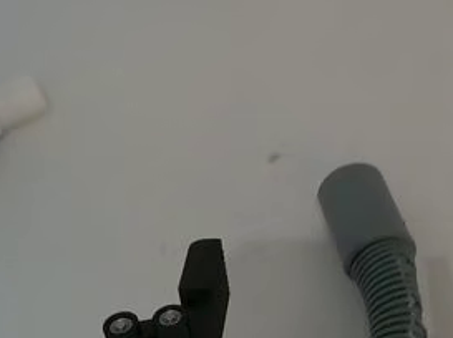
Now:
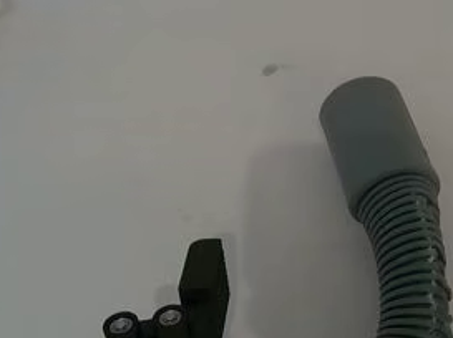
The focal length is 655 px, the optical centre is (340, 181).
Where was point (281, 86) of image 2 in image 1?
[281, 176]
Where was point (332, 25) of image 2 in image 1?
[323, 126]
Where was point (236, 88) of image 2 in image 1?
[244, 177]
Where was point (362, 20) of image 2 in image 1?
[348, 122]
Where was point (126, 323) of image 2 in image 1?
on the gripper
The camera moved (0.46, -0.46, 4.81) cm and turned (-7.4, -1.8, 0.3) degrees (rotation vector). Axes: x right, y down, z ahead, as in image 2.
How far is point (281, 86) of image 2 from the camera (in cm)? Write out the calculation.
In image 1: (281, 176)
Lens distortion: small
With the camera's turn undone = (281, 176) rotated by (7.4, 1.8, -0.3) degrees = (301, 91)
Shift in x = 301 − 281 = 20 px
Pixels from centre = 301 − 340 = -39 px
Depth = (focal length × move right − pixels from centre × move ahead) / shift = (655 × 0.46 − (-39) × 4.81) / 20 = (301.3 − (-187.59)) / 20 = 488.89 / 20 = 24.4 cm
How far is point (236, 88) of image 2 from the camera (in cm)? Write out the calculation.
In image 1: (244, 177)
Lens distortion: small
With the camera's turn undone = (244, 177) rotated by (7.4, 1.8, -0.3) degrees = (264, 92)
Shift in x = 264 − 236 = 28 px
Pixels from centre = 264 − 340 = -76 px
Depth = (focal length × move right − pixels from centre × move ahead) / shift = (655 × 0.46 − (-76) × 4.81) / 28 = (301.3 − (-365.56)) / 28 = 666.86 / 28 = 23.8 cm
